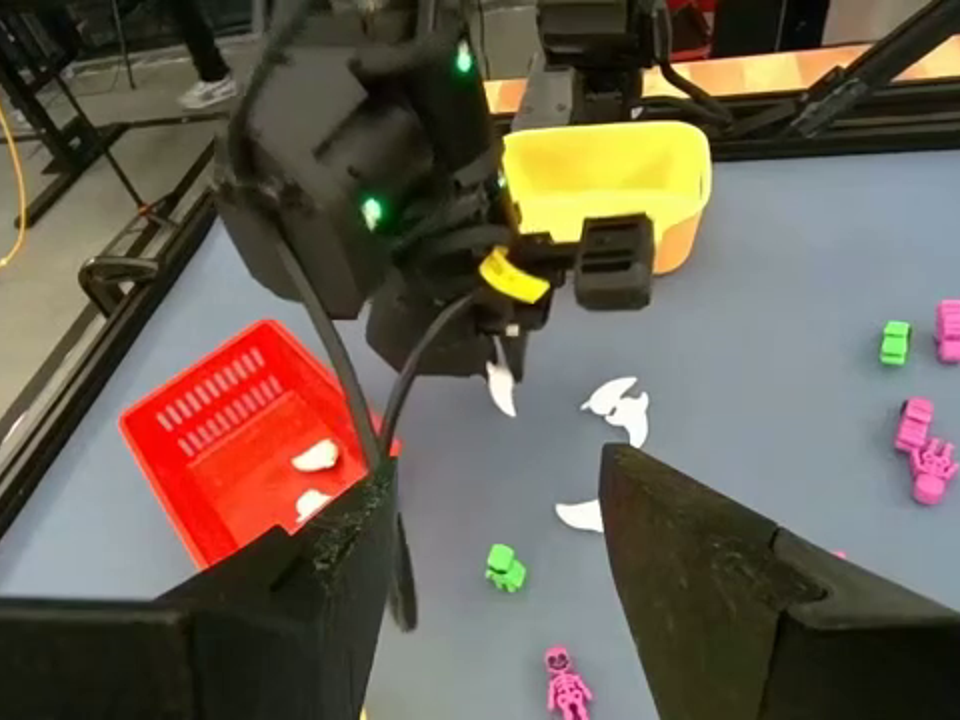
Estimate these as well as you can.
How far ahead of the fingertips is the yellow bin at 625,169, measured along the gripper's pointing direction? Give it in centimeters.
41.5 cm
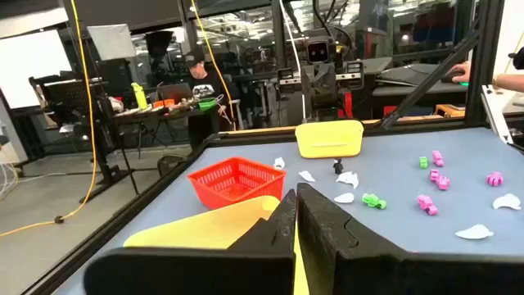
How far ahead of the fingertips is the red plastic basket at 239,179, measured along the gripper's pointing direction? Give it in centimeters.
39.3 cm
